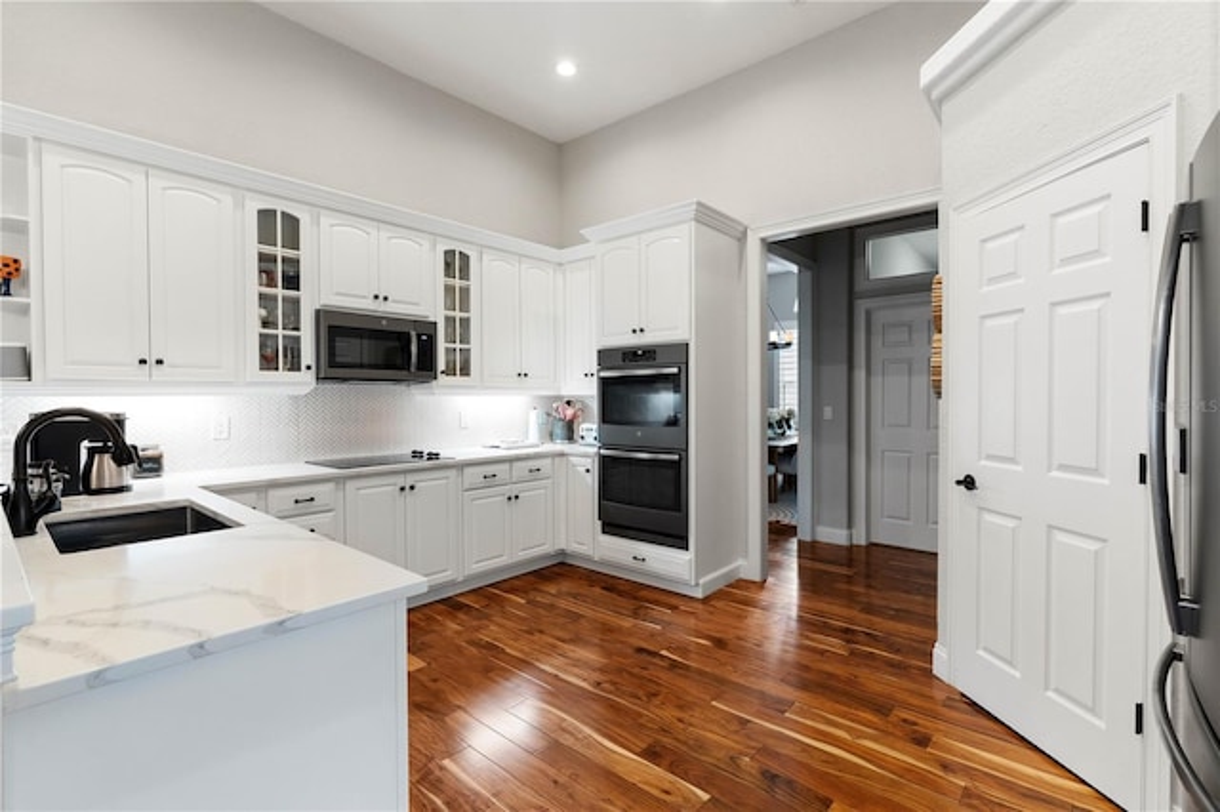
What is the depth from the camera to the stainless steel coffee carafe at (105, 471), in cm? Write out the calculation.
Edge pixels: (80, 467), (135, 467)
Real size across the line of sight ≈ 22.5 cm
Size in the image = 135 - 80 = 55 px
Focal length ≈ 600 px
Distance = focal length × real size / size in the image = 600 × 22.5 / 55 = 245.5 cm
